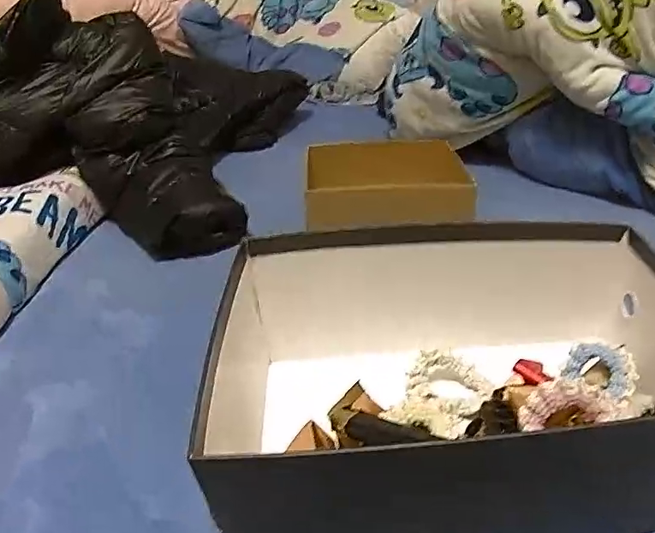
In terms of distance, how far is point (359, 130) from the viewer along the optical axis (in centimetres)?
105.5

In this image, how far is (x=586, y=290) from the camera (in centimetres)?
40.5

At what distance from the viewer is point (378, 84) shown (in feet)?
4.02

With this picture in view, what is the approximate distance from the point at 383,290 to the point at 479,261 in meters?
0.08

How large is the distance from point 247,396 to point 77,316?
0.31 metres

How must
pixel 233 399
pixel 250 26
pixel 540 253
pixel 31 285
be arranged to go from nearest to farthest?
1. pixel 233 399
2. pixel 540 253
3. pixel 31 285
4. pixel 250 26

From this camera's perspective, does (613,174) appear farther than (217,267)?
Yes

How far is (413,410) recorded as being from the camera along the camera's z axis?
0.33 metres

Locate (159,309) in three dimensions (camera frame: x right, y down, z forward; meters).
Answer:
(-0.178, 0.039, 0.540)

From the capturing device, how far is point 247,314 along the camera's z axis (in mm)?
382

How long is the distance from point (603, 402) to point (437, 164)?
0.51 metres

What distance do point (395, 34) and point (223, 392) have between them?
114.5 cm

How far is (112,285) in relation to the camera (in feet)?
1.97

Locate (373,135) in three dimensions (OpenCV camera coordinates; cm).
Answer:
(8.2, -25.8, 101.4)

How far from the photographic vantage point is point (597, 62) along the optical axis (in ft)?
1.97

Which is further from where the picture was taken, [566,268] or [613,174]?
[613,174]

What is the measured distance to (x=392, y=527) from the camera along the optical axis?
0.24 meters

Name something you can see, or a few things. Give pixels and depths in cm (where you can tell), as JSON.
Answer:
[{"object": "dark open box", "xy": [462, 498], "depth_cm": 22.9}, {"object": "small brown cardboard box", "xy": [390, 185]}, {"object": "black jacket", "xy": [94, 104], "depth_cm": 69.3}]
